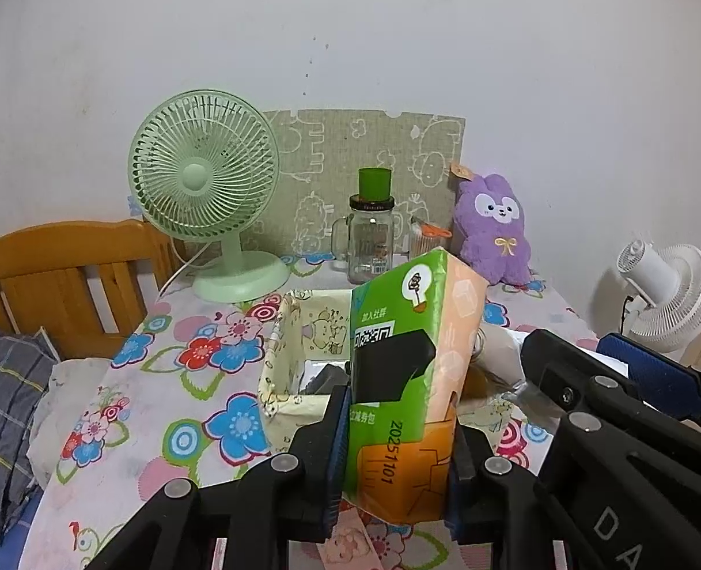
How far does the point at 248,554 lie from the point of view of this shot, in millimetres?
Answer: 46 millimetres.
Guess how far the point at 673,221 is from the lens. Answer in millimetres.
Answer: 689 millimetres.
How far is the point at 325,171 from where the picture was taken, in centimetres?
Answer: 63.9 centimetres.
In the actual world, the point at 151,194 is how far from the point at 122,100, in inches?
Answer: 12.9 inches.
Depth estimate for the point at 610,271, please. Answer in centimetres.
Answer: 75.9 centimetres.
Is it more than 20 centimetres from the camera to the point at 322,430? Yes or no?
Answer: No.
